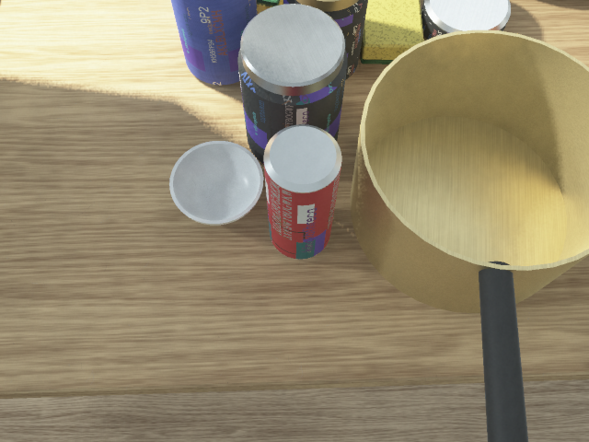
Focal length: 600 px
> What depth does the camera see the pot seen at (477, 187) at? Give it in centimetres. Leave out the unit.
53.8
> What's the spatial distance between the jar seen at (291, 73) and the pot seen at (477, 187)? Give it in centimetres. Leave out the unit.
21.2
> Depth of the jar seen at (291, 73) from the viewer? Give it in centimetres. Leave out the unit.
43.2
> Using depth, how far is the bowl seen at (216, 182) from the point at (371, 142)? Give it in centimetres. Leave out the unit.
14.3
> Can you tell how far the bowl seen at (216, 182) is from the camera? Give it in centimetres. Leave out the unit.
53.8
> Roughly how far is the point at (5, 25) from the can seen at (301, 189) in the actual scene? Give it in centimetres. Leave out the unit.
41.7
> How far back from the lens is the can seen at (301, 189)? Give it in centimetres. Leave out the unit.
39.3
